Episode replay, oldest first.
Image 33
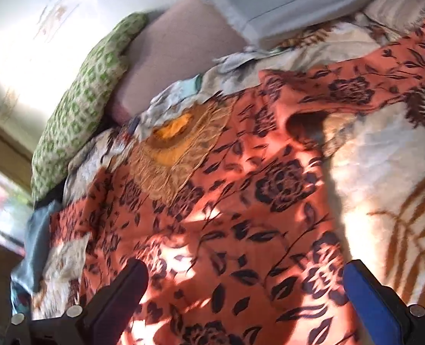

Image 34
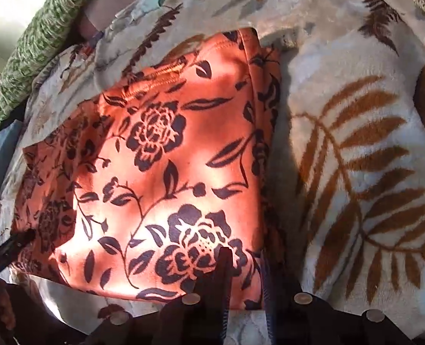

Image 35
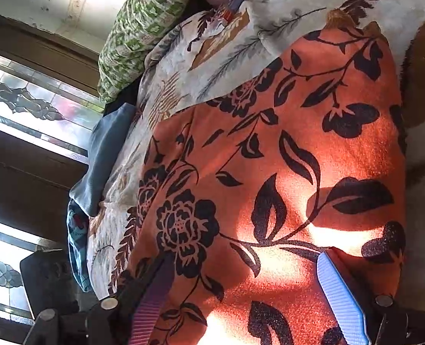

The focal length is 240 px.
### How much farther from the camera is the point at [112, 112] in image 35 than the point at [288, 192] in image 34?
558 millimetres

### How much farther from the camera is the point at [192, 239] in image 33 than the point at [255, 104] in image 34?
96 millimetres

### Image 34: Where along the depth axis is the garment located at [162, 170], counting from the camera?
193 millimetres

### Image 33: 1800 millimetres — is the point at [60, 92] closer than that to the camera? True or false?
true

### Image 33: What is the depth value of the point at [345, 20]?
365 millimetres

